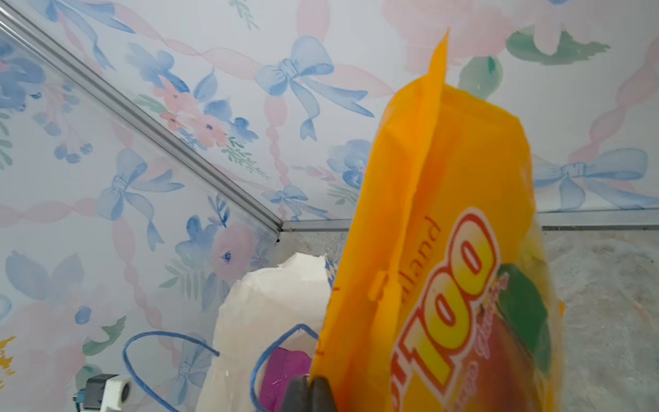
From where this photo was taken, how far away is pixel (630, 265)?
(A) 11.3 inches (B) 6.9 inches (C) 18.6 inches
C
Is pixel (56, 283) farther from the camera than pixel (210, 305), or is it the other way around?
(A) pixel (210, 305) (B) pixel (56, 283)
A
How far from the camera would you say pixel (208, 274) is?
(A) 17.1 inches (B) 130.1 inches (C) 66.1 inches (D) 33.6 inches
D
